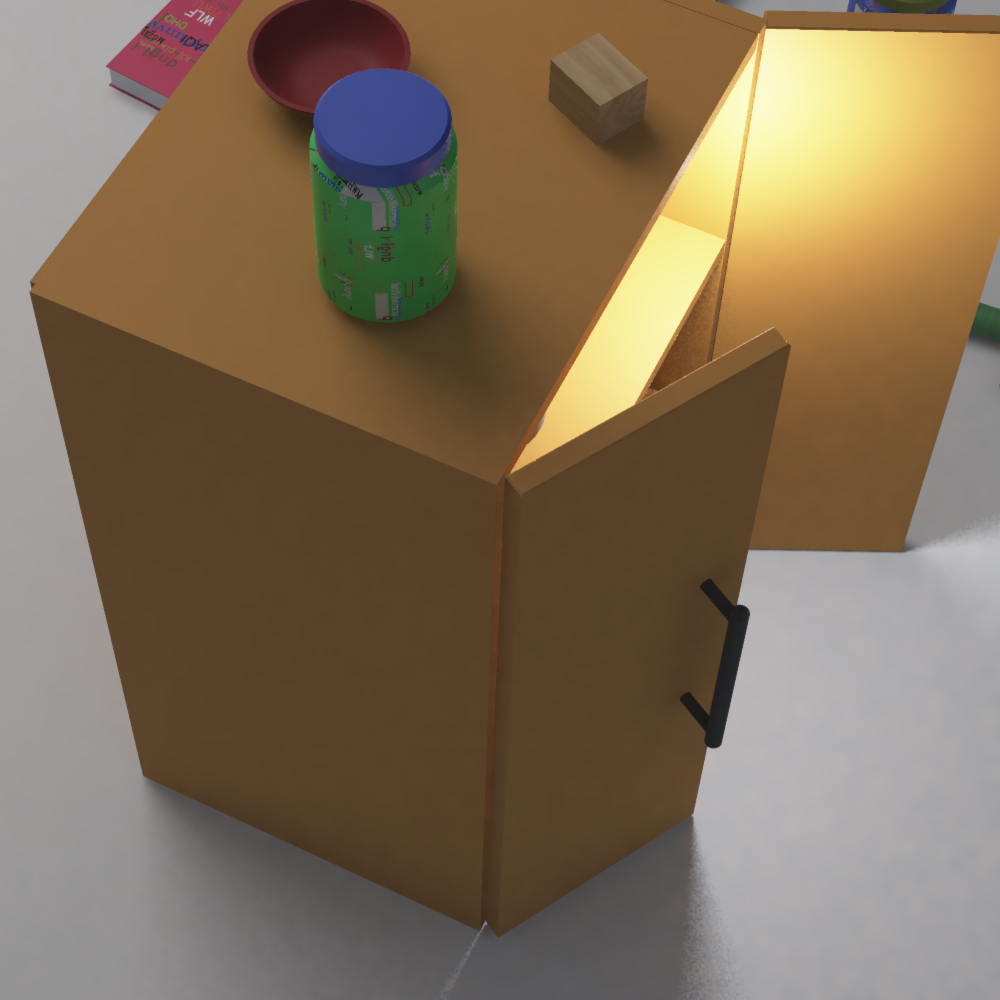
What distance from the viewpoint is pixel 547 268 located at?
117.8cm

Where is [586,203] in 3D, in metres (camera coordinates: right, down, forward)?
(0.044, -0.152, 1.202)

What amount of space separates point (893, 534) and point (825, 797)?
209 millimetres

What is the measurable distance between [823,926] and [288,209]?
2.132 ft

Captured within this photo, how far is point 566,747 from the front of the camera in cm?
137.1

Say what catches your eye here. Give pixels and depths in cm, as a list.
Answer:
- bowl (322,48): 125.2 cm

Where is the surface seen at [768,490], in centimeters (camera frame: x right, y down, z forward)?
(18.9, -0.7, 165.3)

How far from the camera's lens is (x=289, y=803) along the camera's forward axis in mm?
1529

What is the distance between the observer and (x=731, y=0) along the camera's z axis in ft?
6.647

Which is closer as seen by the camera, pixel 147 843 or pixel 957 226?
pixel 957 226

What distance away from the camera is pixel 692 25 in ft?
4.174

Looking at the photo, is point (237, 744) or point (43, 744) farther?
point (43, 744)

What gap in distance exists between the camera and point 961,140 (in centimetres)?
134.7

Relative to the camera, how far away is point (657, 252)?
140.9cm

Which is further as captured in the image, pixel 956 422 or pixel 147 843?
pixel 956 422

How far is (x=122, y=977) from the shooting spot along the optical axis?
153.0cm

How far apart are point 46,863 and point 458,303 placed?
60.2cm

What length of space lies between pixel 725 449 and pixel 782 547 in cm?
52.8
